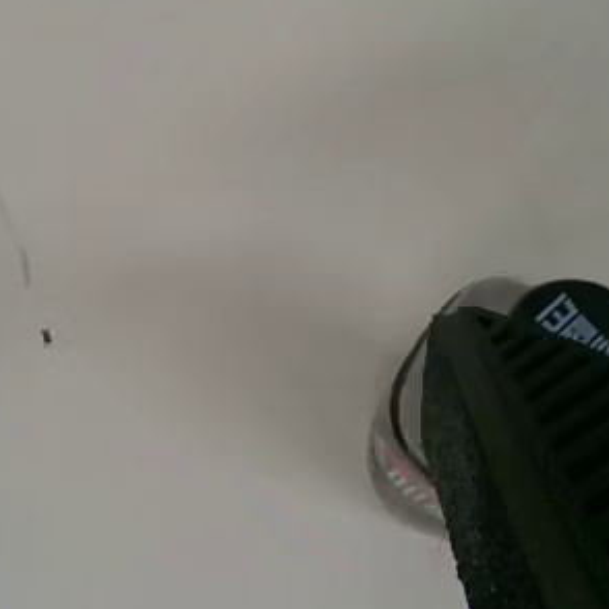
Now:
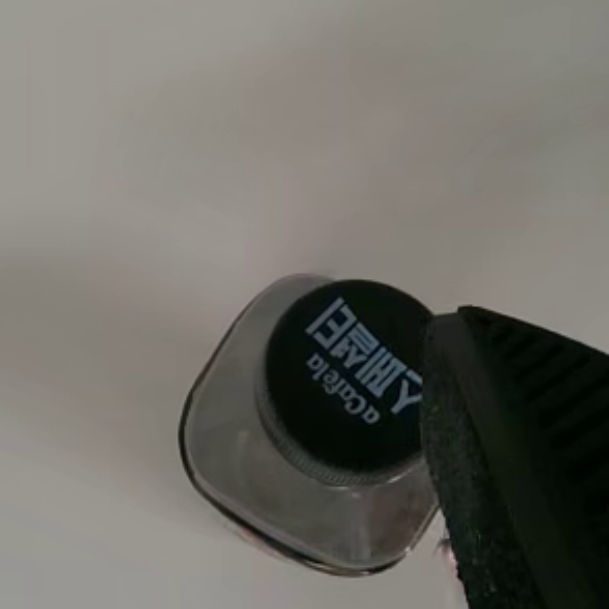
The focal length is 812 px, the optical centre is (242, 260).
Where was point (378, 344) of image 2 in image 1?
[596, 331]
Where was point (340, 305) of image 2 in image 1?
[564, 299]
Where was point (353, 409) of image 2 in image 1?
hidden
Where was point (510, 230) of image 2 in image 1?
out of view
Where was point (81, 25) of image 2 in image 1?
[251, 52]
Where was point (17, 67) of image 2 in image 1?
[194, 87]
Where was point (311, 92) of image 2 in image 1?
[460, 119]
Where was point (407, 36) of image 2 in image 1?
[548, 71]
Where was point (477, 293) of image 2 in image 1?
out of view
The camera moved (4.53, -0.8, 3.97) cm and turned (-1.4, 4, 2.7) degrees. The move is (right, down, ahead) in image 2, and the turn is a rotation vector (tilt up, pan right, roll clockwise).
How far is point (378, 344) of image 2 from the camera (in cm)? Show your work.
Match in image 1: (596, 331)
Lens distortion: small
With the camera's turn undone = (596, 331) rotated by (1.4, -4, -2.7) degrees = (532, 294)
Shift in x = 532 − 378 = 154 px
Pixels from centre = 532 − 242 = 290 px
Depth = (focal length × move right − pixels from centre × move ahead) / shift = (812 × 4.53 − 290 × 3.97) / 154 = (3678.36 − 1151.3) / 154 = 2527.06 / 154 = 16.4 cm
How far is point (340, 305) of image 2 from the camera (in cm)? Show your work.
Match in image 1: (564, 299)
Lens distortion: small
With the camera's turn undone = (564, 299) rotated by (1.4, -4, -2.7) degrees = (501, 265)
Shift in x = 501 − 340 = 161 px
Pixels from centre = 501 − 242 = 259 px
Depth = (focal length × move right − pixels from centre × move ahead) / shift = (812 × 4.53 − 259 × 3.97) / 161 = (3678.36 − 1028.23) / 161 = 2650.13 / 161 = 16.5 cm
